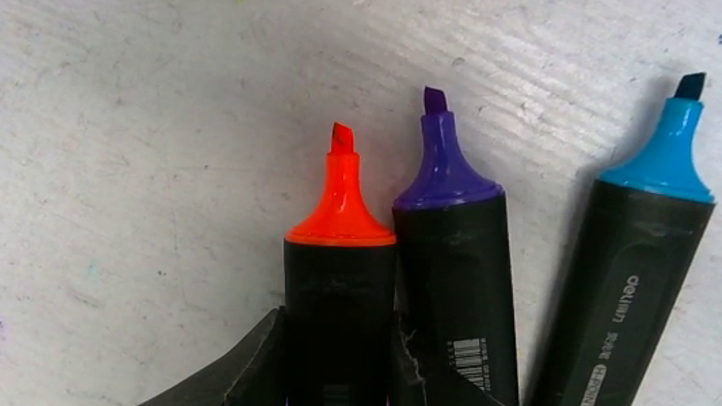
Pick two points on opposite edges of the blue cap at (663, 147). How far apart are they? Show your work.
Actual size: about 2.2 cm
Edges: (656, 193), (671, 98)
Size in pixels = sqrt((671 - 656)^2 + (193 - 98)^2) = 96 px
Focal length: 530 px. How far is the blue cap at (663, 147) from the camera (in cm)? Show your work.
Distance from the camera = focal length * actual size / size in pixels = 530 * 2.2 / 96 = 12.1 cm
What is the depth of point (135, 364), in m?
0.162
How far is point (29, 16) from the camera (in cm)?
13.8
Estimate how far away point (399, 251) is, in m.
0.135
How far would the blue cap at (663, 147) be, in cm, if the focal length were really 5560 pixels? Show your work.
Distance from the camera = focal length * actual size / size in pixels = 5560 * 2.2 / 96 = 127.4 cm
